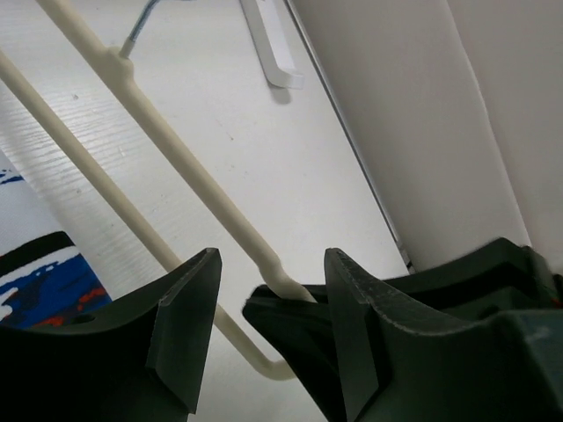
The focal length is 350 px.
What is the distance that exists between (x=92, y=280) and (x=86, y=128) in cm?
11.1

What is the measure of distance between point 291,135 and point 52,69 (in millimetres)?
219

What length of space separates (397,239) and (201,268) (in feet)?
1.44

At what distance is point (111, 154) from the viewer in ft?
0.77

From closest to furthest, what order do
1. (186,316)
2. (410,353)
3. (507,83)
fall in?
(410,353), (186,316), (507,83)

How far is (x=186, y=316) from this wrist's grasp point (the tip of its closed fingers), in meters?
0.06

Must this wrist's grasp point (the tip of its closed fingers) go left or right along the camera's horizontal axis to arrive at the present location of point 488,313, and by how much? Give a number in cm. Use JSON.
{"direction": "right", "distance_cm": 7.5}

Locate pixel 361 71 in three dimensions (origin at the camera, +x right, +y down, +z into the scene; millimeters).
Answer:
(104, -194, 460)

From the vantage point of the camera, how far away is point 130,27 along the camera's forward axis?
266 millimetres

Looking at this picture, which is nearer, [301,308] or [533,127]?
[301,308]

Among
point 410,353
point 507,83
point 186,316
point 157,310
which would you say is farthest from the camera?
point 507,83

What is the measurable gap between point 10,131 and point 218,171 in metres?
0.14

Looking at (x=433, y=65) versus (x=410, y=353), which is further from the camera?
(x=433, y=65)

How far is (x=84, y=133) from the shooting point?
8.90 inches

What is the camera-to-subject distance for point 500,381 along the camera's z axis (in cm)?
3.4

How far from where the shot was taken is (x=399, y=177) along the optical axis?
0.49 meters

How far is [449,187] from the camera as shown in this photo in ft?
1.52

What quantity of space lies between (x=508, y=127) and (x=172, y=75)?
369 millimetres

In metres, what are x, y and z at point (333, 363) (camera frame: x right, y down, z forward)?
(0.024, 0.070, 0.162)

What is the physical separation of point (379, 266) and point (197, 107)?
289 millimetres

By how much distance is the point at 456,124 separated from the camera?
0.42m

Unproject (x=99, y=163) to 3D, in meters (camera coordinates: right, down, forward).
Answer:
(-0.123, -0.035, 0.228)

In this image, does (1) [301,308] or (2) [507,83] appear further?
(2) [507,83]

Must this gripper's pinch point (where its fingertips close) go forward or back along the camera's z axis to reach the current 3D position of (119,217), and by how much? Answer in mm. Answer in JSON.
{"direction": "forward", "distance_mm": 81}

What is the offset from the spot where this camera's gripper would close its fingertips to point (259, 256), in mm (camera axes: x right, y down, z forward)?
(-6, 2, 10)

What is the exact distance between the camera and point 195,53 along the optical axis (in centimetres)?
30.5

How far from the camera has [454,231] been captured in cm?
48.6
